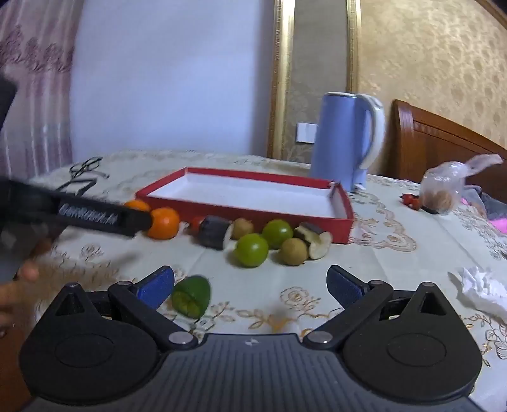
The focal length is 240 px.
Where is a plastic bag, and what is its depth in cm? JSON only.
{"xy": [442, 183], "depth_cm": 38.4}
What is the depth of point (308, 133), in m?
1.03
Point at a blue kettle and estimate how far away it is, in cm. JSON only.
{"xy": [351, 127], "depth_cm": 48.3}
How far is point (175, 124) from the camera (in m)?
1.13
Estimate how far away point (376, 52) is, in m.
0.90
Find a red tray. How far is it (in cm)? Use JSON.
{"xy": [261, 198], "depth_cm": 43.7}
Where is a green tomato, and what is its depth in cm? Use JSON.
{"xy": [252, 248], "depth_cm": 23.3}
